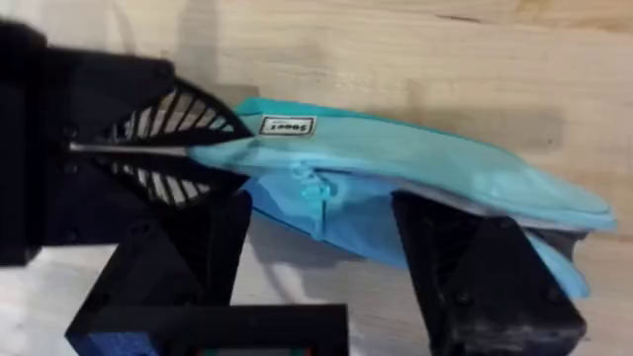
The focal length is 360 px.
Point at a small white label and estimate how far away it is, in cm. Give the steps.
Position in the image: (278, 125)
Edges: (262, 125), (314, 127)
Apparent size = √((314 - 262)² + (127 - 125)²) = 52 px
Real size ≈ 3.2 cm
Depth = focal length · real size / apparent size = 360 · 3.2 / 52 = 22.2 cm
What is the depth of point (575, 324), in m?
0.100
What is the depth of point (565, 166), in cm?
24.4
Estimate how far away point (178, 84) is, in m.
0.179
